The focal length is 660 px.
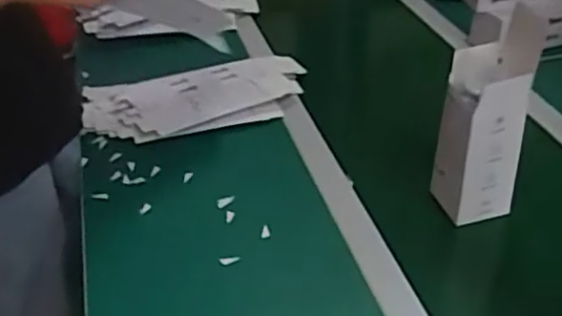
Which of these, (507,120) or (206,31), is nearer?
(507,120)

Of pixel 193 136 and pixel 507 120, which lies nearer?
pixel 507 120

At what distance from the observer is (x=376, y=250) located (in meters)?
0.795

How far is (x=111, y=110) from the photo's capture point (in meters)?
0.990

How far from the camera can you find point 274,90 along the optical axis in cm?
101.7

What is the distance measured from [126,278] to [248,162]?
21.9cm

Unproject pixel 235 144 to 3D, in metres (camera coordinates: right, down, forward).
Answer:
(-0.064, -0.019, 0.930)

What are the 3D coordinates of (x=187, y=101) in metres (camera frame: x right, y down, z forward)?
(-0.138, -0.083, 0.972)

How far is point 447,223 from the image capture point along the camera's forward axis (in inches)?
32.65

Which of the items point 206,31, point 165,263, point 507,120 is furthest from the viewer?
point 206,31

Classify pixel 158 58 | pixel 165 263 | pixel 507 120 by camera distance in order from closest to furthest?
1. pixel 507 120
2. pixel 165 263
3. pixel 158 58

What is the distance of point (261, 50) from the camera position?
1172 mm

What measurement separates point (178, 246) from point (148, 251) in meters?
0.045

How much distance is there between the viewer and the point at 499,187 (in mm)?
782

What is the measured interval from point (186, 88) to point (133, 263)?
11.74 inches

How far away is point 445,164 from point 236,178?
0.265 metres

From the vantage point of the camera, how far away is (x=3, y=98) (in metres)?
0.749

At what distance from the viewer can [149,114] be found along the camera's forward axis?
0.948 m

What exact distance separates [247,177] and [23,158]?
0.910ft

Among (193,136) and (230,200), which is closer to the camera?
(230,200)

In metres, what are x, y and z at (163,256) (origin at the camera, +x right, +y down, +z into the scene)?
(-0.145, 0.121, 0.815)

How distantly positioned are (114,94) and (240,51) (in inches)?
8.90

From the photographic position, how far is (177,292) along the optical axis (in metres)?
0.808
